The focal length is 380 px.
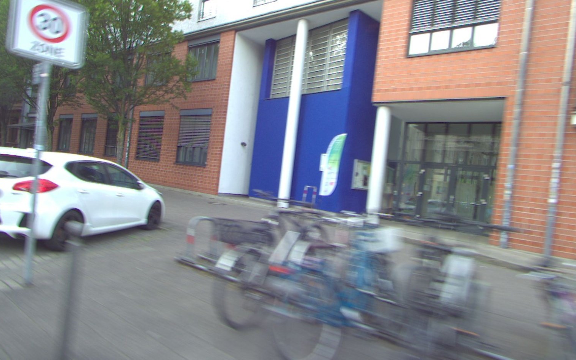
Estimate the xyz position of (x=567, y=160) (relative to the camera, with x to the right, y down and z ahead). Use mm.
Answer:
(6384, -429, 8842)

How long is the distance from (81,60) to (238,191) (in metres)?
13.1

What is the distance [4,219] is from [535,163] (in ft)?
35.0

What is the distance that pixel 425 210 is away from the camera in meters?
15.7

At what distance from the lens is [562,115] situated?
8.88 m

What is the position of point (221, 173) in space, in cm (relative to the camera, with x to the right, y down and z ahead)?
(-290, -28, 1614)

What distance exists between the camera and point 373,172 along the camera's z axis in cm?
1186

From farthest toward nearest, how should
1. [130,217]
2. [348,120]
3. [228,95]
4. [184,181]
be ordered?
1. [184,181]
2. [228,95]
3. [348,120]
4. [130,217]

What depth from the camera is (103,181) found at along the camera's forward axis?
6496 millimetres

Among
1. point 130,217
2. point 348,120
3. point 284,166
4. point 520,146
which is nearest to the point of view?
point 130,217

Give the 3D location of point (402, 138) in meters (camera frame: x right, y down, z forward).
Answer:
(4.57, -1.59, 15.31)

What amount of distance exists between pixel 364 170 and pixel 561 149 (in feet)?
19.7

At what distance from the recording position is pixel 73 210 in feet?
19.6

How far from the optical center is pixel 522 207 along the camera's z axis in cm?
930

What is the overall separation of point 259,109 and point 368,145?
17.4ft

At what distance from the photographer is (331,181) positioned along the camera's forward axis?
1186 cm

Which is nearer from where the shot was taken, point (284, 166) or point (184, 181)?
point (284, 166)

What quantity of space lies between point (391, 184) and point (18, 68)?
65.4ft

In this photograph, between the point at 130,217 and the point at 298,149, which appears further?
the point at 298,149

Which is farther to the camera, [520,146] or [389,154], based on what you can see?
[389,154]

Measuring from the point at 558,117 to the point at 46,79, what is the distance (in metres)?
19.2

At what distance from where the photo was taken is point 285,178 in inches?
552

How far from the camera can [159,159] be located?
18655mm
